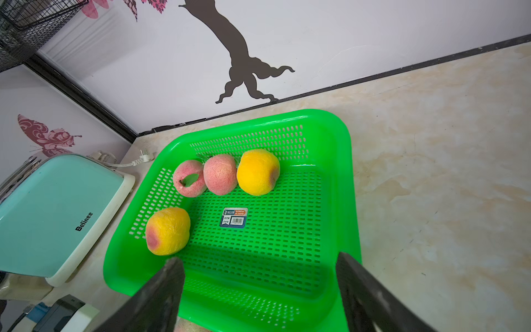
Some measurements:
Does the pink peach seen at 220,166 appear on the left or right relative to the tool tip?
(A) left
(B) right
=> (A)
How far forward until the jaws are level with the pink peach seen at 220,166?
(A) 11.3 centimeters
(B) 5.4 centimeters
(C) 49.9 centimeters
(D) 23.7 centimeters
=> (D)
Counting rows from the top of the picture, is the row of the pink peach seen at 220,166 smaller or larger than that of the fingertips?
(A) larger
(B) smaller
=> (B)
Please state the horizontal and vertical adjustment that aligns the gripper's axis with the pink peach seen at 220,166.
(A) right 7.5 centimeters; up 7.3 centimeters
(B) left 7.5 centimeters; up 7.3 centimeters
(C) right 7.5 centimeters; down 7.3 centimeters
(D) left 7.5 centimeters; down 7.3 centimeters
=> (D)
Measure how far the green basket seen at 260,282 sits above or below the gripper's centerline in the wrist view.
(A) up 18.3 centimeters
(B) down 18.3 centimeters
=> (B)
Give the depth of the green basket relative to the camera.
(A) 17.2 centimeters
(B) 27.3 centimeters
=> (B)
